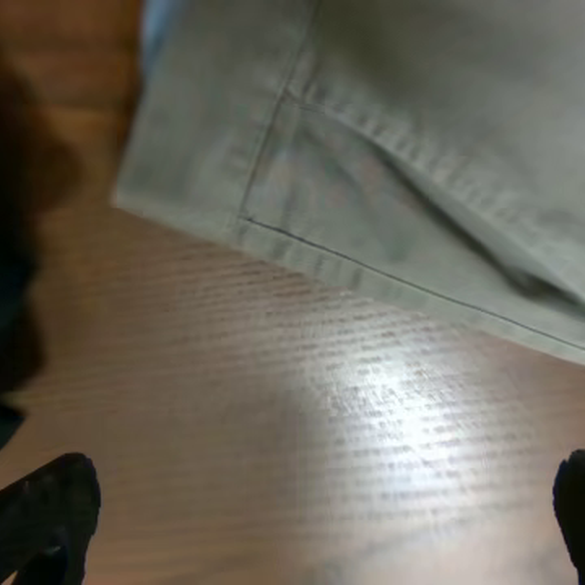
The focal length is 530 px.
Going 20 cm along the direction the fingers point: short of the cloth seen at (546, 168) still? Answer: no
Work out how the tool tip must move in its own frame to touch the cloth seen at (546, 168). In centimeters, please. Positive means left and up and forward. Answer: (-7.1, 3.3, 10.1)
